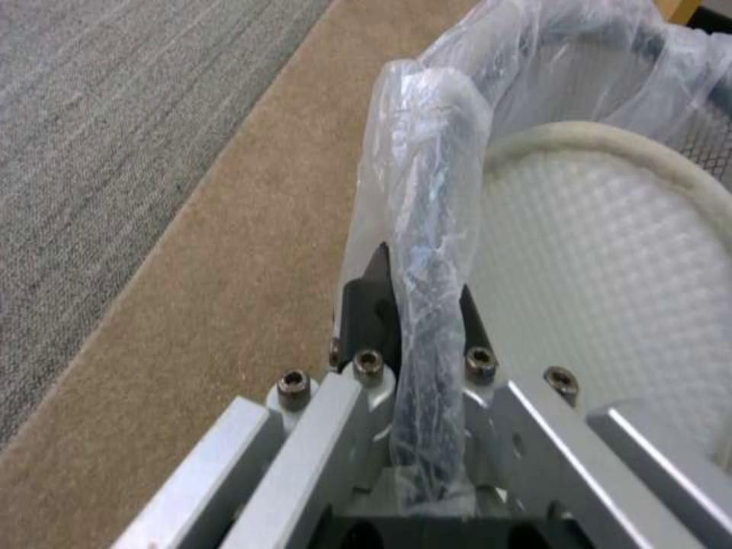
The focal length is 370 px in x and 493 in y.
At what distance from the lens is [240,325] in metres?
0.40

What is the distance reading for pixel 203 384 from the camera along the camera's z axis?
36.0 centimetres

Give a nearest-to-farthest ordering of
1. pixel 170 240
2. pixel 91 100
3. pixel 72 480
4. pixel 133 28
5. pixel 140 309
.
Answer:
pixel 72 480
pixel 140 309
pixel 170 240
pixel 91 100
pixel 133 28

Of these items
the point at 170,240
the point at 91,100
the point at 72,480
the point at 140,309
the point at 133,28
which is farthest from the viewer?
the point at 133,28

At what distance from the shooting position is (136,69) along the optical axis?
0.55 metres

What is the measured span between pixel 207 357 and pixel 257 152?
0.24 m

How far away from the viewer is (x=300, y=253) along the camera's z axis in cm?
45.1

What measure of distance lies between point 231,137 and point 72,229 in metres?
0.21

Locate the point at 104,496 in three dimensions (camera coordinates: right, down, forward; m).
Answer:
(-0.216, 0.136, 0.304)

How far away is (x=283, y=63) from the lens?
24.64 inches

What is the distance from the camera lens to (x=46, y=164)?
0.45 metres

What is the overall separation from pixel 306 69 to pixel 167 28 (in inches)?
9.29

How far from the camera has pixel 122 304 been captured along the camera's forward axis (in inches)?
15.01

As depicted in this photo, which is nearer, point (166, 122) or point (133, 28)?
point (166, 122)

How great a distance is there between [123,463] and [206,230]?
20.5 cm

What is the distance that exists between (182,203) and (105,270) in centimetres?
10.2

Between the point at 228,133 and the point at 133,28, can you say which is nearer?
the point at 228,133

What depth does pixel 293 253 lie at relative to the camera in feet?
1.48

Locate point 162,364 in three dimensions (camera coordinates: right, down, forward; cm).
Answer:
(-19.8, 6.4, 36.2)

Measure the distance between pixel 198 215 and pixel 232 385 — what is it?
175 millimetres

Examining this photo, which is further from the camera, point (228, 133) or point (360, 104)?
point (360, 104)

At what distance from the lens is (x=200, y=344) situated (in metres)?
0.38

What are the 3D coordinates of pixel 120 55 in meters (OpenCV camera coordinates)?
(-0.375, -0.253, 0.562)
